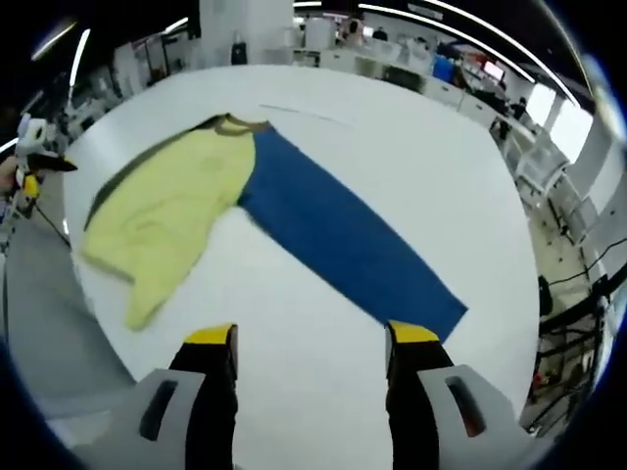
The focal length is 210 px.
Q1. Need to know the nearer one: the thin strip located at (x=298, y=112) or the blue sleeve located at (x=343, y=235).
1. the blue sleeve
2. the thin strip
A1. 1

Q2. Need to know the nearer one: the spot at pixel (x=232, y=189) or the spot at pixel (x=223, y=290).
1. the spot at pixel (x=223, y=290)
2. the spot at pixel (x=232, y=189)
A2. 1

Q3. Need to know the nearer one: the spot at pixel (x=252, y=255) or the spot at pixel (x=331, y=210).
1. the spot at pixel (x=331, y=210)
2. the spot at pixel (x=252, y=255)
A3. 2

